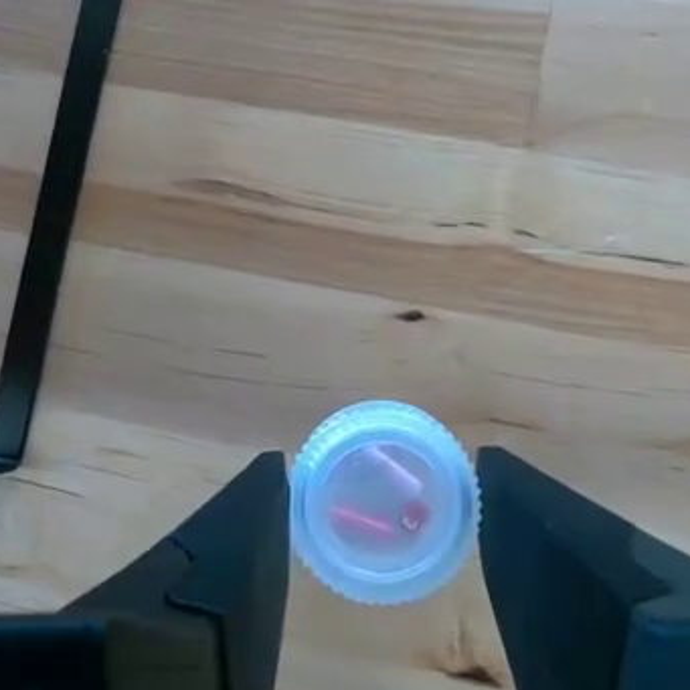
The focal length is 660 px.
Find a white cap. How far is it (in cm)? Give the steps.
Location: (385, 482)
Edge pixels: (384, 401), (384, 604)
Size in the image = 604 - 401 = 203 px
True size ~ 3.2 cm
Distance from the camera = focal length * true size / size in the image = 660 * 3.2 / 203 = 10.4 cm
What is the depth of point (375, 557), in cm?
10.3
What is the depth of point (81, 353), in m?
0.170
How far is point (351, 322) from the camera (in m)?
0.167
